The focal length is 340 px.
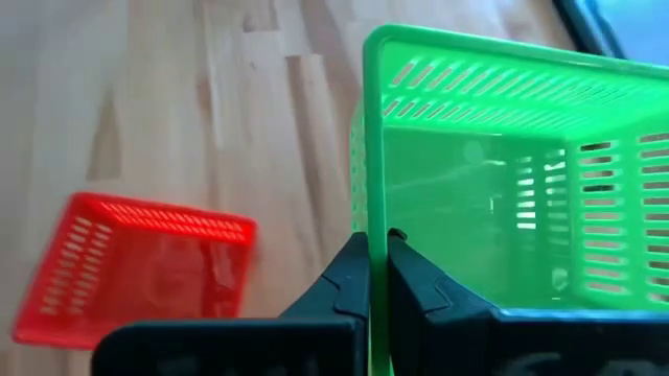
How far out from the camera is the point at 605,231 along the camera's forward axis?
0.19 m

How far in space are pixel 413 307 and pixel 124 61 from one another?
0.44m

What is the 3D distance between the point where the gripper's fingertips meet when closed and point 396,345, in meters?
0.04

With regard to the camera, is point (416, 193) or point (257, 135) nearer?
point (416, 193)

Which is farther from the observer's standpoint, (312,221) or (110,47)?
(110,47)

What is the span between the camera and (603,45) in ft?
1.57

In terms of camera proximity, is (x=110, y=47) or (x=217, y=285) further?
(x=110, y=47)

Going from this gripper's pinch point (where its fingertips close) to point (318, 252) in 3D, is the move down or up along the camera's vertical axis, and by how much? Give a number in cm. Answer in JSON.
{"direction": "down", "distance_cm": 4.5}

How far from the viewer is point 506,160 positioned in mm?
198

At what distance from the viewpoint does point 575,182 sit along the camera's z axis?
0.20 metres

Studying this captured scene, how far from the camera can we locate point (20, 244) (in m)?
0.30

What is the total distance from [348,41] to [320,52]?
4.2 centimetres

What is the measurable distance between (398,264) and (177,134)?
0.35 m

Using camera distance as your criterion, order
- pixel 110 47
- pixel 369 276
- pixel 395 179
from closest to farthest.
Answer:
1. pixel 369 276
2. pixel 395 179
3. pixel 110 47

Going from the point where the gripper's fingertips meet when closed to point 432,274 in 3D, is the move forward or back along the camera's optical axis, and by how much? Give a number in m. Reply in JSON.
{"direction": "back", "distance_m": 0.034}

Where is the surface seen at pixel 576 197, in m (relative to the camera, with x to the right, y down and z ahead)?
(0.143, 0.005, 0.204)

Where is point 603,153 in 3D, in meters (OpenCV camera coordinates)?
(0.152, -0.021, 0.195)

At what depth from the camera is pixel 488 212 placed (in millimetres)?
193

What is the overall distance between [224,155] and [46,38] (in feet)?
0.81

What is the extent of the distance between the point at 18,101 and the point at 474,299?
18.66 inches

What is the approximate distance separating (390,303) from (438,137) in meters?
0.13

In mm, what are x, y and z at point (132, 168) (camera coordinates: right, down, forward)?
(-212, -21, 342)

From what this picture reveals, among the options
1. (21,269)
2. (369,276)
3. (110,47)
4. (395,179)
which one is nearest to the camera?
(369,276)

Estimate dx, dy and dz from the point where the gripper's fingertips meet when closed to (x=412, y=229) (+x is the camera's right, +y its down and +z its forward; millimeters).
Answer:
(27, 3, 70)

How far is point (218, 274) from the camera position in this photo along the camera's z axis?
321 millimetres

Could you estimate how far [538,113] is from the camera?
0.17 metres

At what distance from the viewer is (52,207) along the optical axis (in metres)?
0.32
